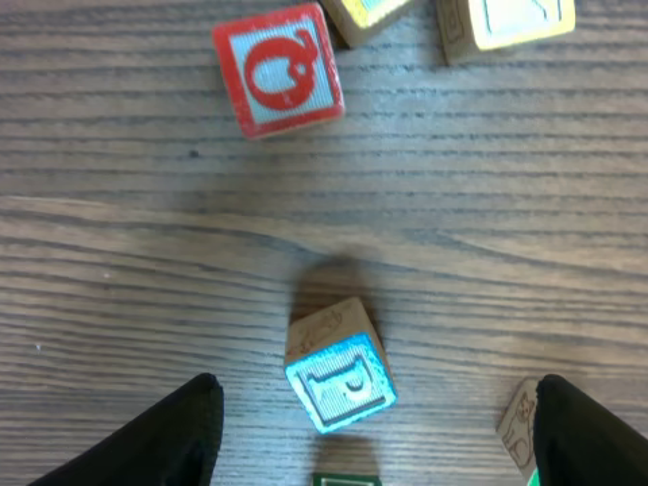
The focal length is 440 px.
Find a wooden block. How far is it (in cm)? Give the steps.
Position in the image: (277, 58)
Edge pixels: (226, 84), (333, 57)
Size in pixels = sqrt((333 - 226)^2 + (84 - 57)^2) = 110 px
True size: about 2.9 cm
Depth = focal length * true size / size in pixels = 440 * 2.9 / 110 = 11.6 cm
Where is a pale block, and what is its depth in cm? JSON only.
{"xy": [486, 26], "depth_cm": 11.9}
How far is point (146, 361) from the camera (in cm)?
16.4
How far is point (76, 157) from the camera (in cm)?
14.3
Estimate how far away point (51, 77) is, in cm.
13.7
